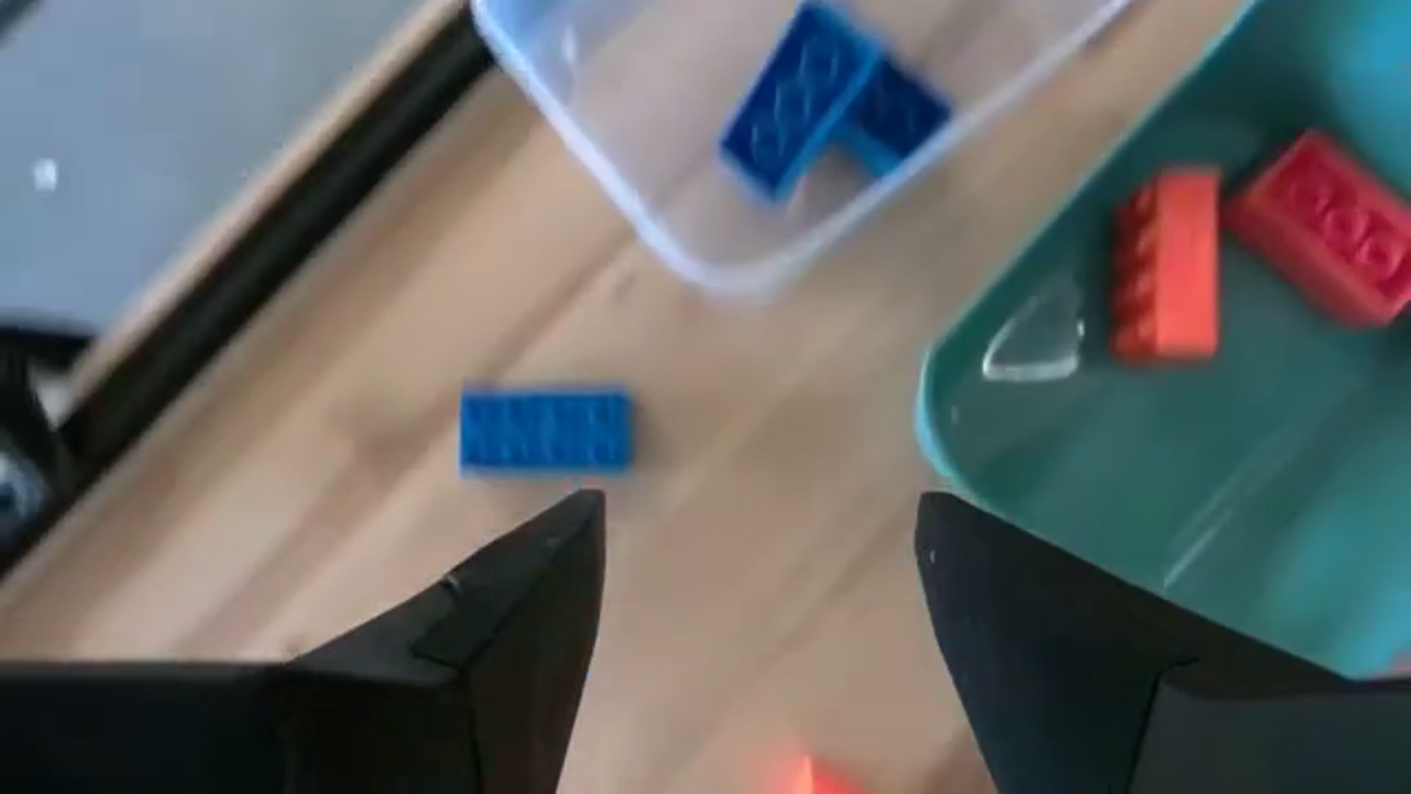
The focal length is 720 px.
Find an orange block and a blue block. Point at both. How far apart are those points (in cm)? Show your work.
Orange block: at (1169, 219), depth ≈ 24.6 cm
Blue block: at (536, 431), depth ≈ 27.1 cm
Difference across the image ≈ 23.8 cm
Depth difference = 27.1 - 24.6 = 2.5 cm
Straight-line distance = √(difference across the image² + depth difference²) = √(23.8² + 2.5²) = 23.9 cm
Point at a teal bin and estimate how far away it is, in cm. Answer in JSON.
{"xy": [1213, 475], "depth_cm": 26.6}
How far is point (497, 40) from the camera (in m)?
0.29
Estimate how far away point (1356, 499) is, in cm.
26.3
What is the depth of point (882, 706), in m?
0.27
